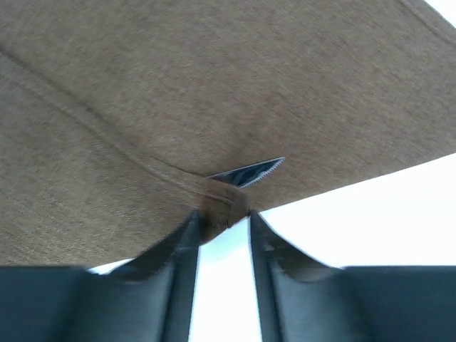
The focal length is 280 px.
* **the napkin seen at (213, 85) approach depth from the jaw tips:** 2.4 inches.
* **the napkin seen at (213, 85) offset left or right of the jaws:** Left: 0.2 inches.
